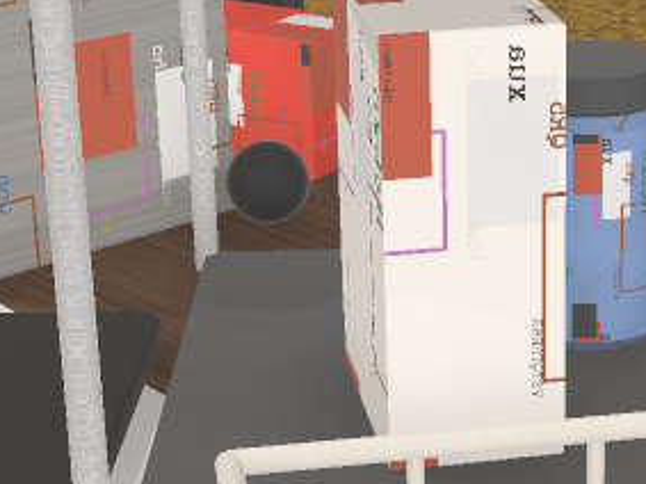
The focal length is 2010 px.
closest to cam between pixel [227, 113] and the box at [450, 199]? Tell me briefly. Going with the box at [450, 199].
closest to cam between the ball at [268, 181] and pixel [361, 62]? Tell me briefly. Going with pixel [361, 62].
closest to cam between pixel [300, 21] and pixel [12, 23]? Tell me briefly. Going with pixel [12, 23].
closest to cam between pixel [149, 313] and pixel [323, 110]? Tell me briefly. Going with pixel [149, 313].
